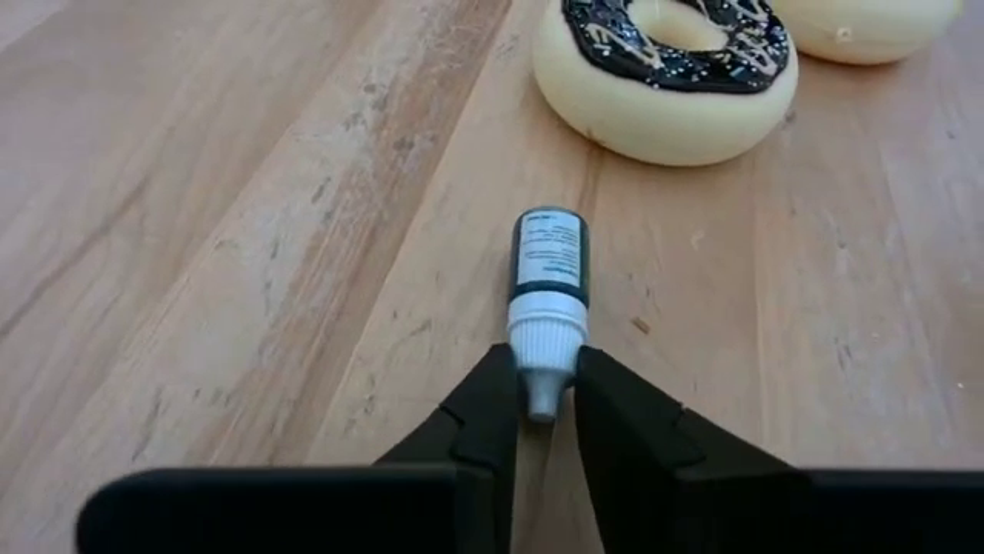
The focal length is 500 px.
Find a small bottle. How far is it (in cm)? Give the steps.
Location: (548, 282)
Endpoints: (509, 315), (586, 315)
Size in the image = 586 − 509 = 77 px
Actual size ≈ 1.8 cm
Distance = focal length × actual size / size in the image = 500 × 1.8 / 77 = 11.7 cm
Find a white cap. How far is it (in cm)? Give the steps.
Location: (548, 314)
Endpoints: (547, 291), (547, 422)
Size in the image = 422 − 291 = 131 px
Actual size ≈ 2.9 cm
Distance = focal length × actual size / size in the image = 500 × 2.9 / 131 = 11.1 cm
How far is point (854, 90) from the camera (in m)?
0.19
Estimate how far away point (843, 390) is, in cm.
12.0
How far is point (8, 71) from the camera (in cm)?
14.9
